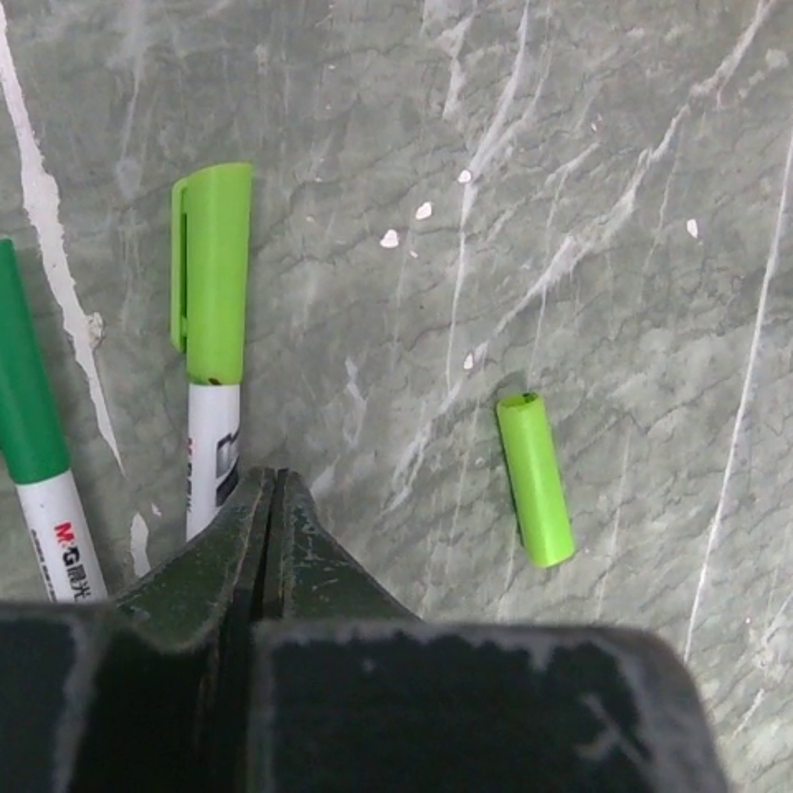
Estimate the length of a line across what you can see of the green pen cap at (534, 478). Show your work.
True size ≈ 4.3 cm
Edge pixels: (518, 395), (552, 564)
Apparent size = sqrt((552 - 518)^2 + (564 - 395)^2) = 172 px
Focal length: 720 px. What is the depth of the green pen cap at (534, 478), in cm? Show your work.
Distance from the camera = focal length * true size / apparent size = 720 * 4.3 / 172 = 18.0 cm
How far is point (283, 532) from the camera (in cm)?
10.4
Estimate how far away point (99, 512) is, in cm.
14.2
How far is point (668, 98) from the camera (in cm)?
18.3
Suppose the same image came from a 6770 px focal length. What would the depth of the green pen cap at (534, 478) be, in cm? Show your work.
Distance from the camera = focal length * true size / apparent size = 6770 * 4.3 / 172 = 169.2 cm
